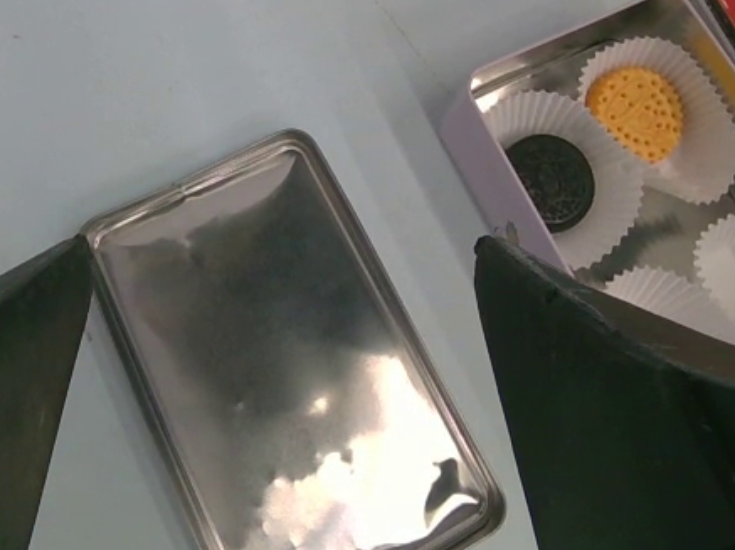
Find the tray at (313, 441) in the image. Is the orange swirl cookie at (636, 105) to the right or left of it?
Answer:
right
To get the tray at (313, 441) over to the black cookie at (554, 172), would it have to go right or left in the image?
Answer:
right
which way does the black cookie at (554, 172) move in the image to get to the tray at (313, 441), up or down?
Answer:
down
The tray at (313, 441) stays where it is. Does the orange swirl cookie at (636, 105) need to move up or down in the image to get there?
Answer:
down
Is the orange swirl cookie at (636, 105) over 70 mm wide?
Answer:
no
